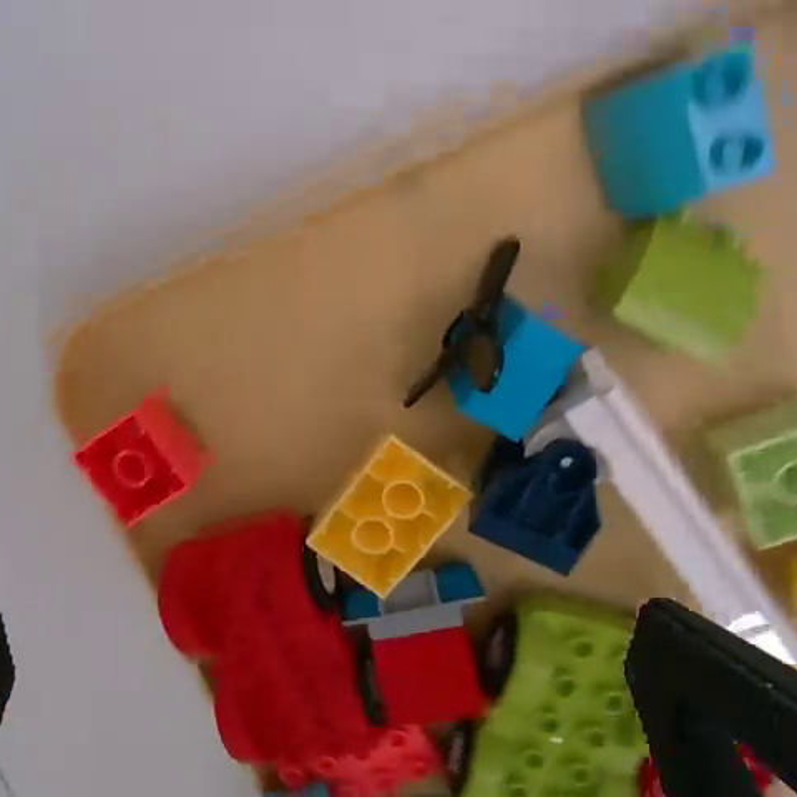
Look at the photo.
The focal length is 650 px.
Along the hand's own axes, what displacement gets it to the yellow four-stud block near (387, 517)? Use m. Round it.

Right by 0.02 metres, down by 0.05 metres and forward by 0.10 metres

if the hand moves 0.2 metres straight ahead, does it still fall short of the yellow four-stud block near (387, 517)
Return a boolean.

False

